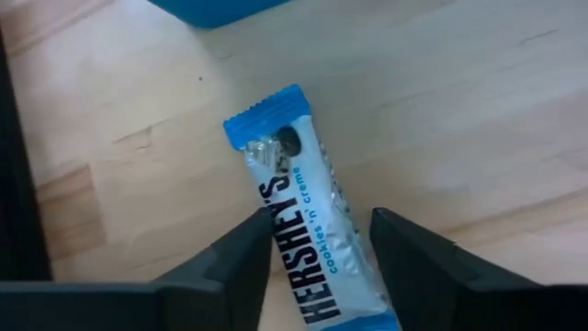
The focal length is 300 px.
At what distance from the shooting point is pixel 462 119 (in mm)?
99

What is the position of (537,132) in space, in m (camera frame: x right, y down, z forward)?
(0.076, -0.011, 0.094)

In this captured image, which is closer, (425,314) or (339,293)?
(425,314)

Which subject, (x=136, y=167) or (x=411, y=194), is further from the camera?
(x=136, y=167)

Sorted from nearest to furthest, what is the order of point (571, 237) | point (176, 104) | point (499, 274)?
1. point (499, 274)
2. point (571, 237)
3. point (176, 104)

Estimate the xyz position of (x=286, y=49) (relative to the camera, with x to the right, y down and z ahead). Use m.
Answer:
(-0.004, -0.046, 0.114)

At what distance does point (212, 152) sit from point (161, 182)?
2.7 cm

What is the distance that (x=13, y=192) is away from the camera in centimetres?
13.2

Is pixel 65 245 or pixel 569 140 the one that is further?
pixel 65 245

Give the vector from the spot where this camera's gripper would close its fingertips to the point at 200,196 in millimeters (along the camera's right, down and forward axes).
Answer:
(-49, -8, 11)

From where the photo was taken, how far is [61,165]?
0.138 m

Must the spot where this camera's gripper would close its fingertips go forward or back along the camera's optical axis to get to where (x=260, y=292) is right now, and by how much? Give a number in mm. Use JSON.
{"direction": "back", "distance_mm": 23}

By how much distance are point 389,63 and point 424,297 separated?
0.249 ft

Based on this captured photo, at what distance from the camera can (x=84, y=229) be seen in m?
0.134

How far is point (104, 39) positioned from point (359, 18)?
114 mm

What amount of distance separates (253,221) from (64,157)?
4.24 inches

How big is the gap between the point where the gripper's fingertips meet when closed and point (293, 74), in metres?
0.056

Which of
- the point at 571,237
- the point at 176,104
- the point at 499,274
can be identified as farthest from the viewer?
the point at 176,104

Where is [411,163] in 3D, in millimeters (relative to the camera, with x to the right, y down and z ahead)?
(39, -2, 102)

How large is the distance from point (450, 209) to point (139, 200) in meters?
0.123

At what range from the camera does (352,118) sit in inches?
4.23

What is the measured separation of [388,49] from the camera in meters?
0.105

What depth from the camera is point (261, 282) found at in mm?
86

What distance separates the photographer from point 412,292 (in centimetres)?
7.7

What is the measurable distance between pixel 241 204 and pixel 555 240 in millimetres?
105

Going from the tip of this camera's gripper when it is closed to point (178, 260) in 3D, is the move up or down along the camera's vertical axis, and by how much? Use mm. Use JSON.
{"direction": "down", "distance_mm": 19}

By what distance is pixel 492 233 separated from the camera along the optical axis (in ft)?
0.314
